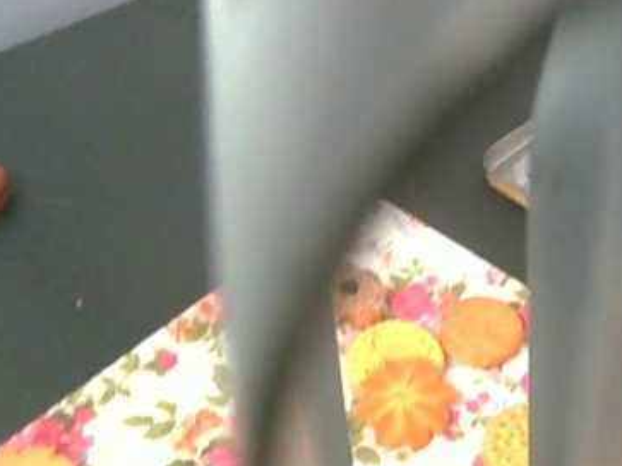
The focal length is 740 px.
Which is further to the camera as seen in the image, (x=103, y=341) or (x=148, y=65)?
(x=148, y=65)

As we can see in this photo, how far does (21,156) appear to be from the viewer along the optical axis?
537 mm

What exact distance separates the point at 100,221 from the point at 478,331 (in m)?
0.24

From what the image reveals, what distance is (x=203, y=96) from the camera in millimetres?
563

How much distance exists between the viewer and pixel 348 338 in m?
0.38

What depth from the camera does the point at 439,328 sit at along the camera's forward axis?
0.38 metres

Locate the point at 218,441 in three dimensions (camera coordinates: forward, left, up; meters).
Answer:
(0.357, 0.039, -0.094)

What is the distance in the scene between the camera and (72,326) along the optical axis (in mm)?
422

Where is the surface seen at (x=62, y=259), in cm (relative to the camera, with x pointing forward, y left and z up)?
(45.9, 13.7, -1.4)

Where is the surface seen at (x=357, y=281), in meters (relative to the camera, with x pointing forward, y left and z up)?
(0.400, -0.026, -0.026)

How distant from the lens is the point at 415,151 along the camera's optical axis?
0.49 m

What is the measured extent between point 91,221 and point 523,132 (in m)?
0.28

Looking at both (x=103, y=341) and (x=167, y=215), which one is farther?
(x=167, y=215)

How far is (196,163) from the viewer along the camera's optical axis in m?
0.51

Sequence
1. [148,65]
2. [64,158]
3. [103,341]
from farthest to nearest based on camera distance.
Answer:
[148,65], [64,158], [103,341]

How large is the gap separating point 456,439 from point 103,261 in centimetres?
22.9

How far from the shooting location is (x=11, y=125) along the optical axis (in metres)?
0.56

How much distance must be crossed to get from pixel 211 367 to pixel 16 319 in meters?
0.12

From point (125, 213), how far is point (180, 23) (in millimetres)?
233

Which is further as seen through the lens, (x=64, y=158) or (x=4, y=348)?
(x=64, y=158)

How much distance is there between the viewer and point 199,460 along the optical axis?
13.81 inches

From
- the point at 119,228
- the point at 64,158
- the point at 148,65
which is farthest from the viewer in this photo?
the point at 148,65

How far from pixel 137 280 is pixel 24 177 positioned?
5.25 inches
